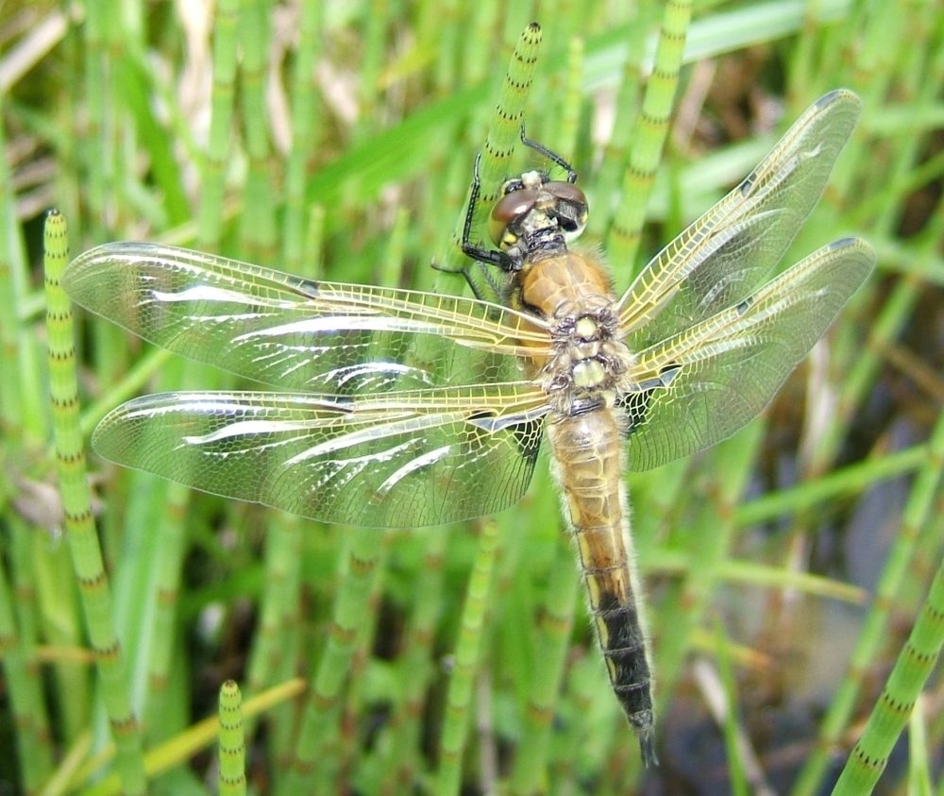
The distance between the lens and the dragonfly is 12.1 cm.
